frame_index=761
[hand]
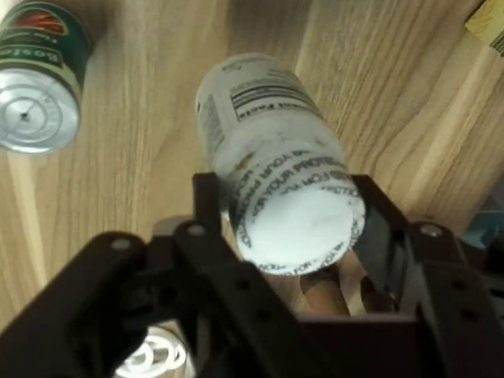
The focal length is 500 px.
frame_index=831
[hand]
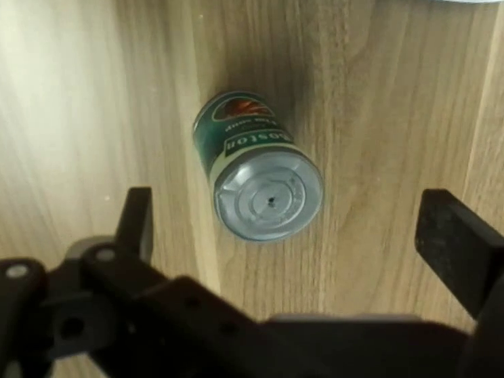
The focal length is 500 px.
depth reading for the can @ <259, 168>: 19.3 cm
